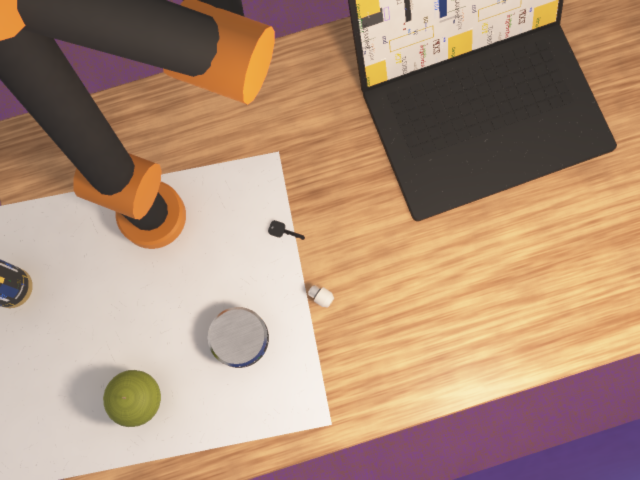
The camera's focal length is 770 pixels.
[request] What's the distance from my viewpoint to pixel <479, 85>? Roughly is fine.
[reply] 46 inches
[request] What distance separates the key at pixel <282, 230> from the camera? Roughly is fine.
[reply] 45 inches
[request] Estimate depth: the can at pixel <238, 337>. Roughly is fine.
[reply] 43 inches
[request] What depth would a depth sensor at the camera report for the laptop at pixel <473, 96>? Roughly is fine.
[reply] 46 inches
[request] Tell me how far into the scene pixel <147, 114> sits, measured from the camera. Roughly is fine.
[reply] 47 inches
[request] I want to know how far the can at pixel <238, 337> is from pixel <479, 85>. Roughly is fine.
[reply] 21 inches
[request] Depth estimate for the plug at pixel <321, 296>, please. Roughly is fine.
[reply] 43 inches
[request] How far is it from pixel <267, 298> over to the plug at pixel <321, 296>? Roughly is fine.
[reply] 3 inches
